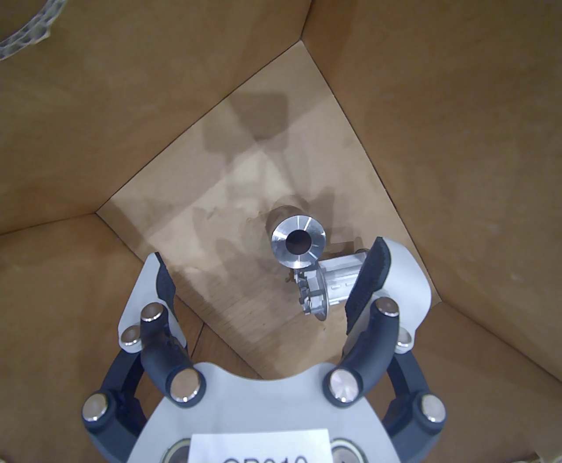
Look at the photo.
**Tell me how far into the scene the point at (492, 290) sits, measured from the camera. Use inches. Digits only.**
5.2

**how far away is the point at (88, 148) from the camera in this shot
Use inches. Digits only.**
4.0

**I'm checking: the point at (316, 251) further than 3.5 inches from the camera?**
yes

